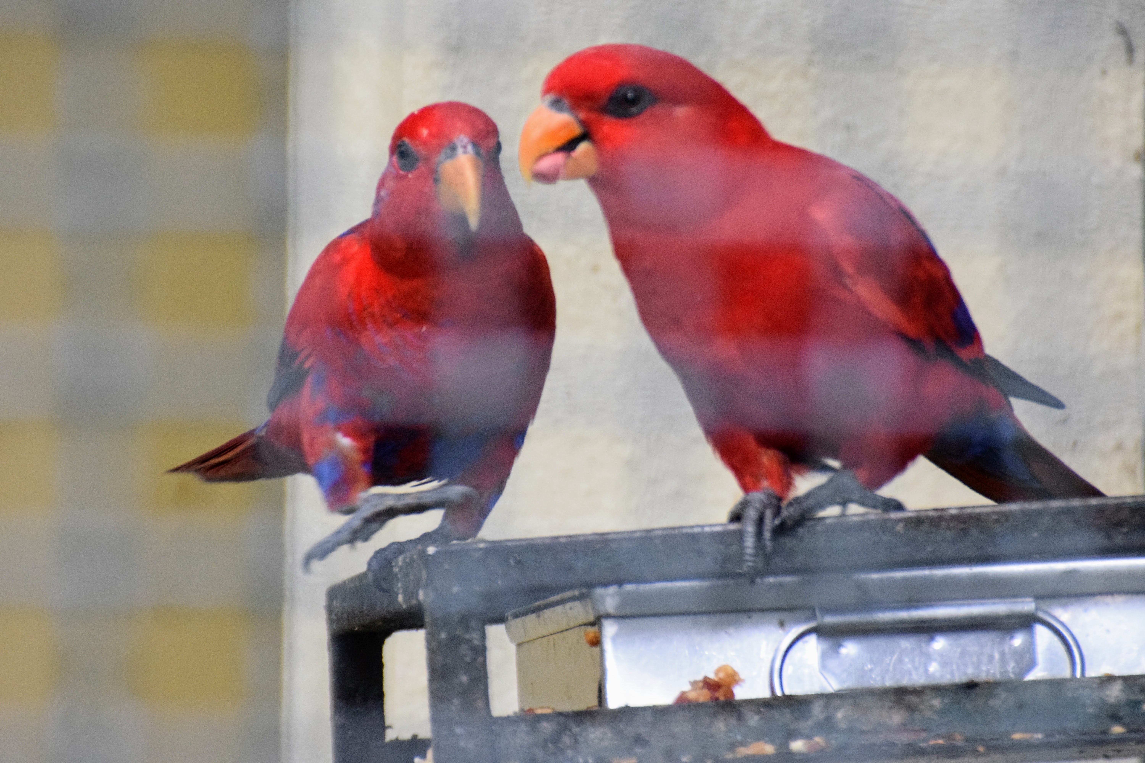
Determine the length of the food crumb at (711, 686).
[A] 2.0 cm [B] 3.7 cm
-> A
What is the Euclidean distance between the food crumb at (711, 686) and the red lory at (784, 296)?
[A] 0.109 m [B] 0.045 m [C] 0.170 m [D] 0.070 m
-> C
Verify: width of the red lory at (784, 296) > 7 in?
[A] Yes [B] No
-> B
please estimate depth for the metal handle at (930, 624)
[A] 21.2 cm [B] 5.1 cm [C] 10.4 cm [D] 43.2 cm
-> D
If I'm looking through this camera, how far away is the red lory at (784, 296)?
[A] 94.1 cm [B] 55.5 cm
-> B
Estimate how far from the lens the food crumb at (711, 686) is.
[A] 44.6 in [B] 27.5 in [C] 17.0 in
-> C
